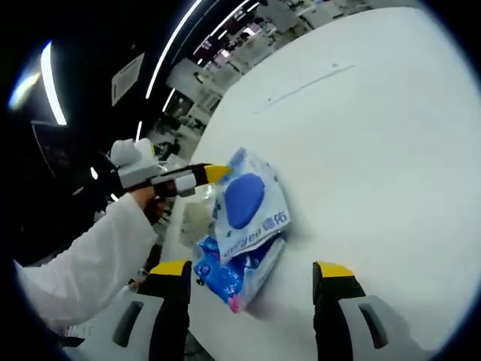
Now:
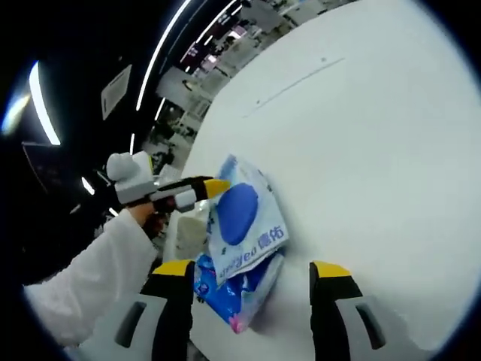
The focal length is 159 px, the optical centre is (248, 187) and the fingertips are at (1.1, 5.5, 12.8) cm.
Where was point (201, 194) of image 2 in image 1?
[201, 178]
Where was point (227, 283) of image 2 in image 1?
[229, 264]
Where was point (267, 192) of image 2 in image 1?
[274, 182]
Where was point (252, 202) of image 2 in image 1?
[259, 191]
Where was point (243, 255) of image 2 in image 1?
[248, 236]
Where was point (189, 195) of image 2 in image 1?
[189, 180]
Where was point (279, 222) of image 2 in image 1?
[283, 208]
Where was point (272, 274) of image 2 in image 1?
[273, 258]
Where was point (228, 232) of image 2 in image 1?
[234, 216]
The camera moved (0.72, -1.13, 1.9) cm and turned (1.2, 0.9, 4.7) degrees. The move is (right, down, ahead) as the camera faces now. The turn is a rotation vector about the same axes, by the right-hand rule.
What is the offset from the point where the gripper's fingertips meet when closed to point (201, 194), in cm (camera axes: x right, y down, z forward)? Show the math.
Same point in image 1: (201, 178)
Lens distortion: small
With the camera's turn undone = (201, 178) rotated by (-1.2, -0.9, -4.7) degrees = (198, 185)
Shift in y = 185 - 194 = -9 px, too small to triangulate
Depth by eye ≈ 24.5 cm
Right of the camera ≈ -7.5 cm
Down from the camera ≈ 1.2 cm
From the fingertips = (right, down, depth) - fingertips = (-7.5, 1.2, 24.5) - (1.1, 5.5, 12.8) = (-8.6, -4.3, 11.7) cm
Between the fingers? no
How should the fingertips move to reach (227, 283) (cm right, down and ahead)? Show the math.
Same point in image 1: (229, 264)
Lens distortion: too large to triangulate
Depth by eye ≈ 17.0 cm
Right of the camera ≈ -2.6 cm
Down from the camera ≈ 12.0 cm
From the fingertips = (right, down, depth) - fingertips = (-2.6, 12.0, 17.0) - (1.1, 5.5, 12.8) = (-3.7, 6.5, 4.2) cm
Between the fingers? no
